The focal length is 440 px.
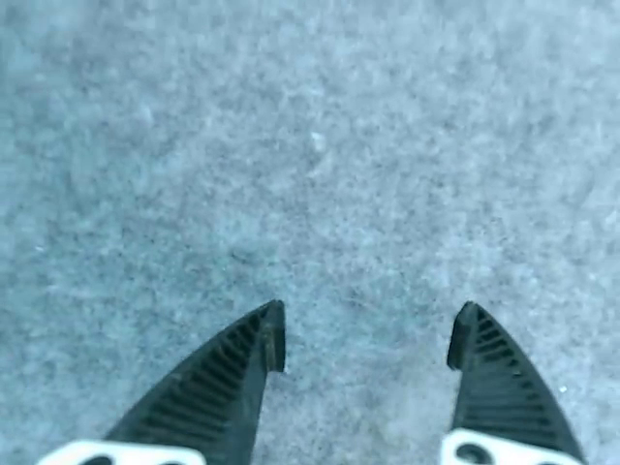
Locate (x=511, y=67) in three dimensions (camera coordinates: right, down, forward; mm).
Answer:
(58, -50, 132)

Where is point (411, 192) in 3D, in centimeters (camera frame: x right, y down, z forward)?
(2.7, -1.2, 12.8)

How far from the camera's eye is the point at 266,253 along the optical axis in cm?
12.3

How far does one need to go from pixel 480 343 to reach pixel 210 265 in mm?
72

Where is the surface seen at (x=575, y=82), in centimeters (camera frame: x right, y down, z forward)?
(7.8, -4.6, 13.4)

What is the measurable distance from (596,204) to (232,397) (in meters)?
0.119

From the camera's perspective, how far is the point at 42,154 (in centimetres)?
11.7

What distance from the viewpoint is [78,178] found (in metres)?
0.118

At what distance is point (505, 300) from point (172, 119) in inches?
4.28

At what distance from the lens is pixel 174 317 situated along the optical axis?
0.394ft

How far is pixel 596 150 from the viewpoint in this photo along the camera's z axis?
134 mm

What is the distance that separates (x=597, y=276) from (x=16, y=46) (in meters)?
0.178

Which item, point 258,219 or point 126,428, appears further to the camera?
point 258,219

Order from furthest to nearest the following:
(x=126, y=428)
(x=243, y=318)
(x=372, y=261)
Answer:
(x=372, y=261) > (x=243, y=318) > (x=126, y=428)

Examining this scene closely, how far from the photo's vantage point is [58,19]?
0.385 feet

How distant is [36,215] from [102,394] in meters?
0.051

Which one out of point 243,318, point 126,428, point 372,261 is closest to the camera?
point 126,428

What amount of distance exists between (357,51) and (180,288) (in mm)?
84

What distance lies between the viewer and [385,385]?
126 millimetres

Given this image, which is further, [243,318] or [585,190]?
[585,190]

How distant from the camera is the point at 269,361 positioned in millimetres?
108

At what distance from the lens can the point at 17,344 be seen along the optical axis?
11.5cm
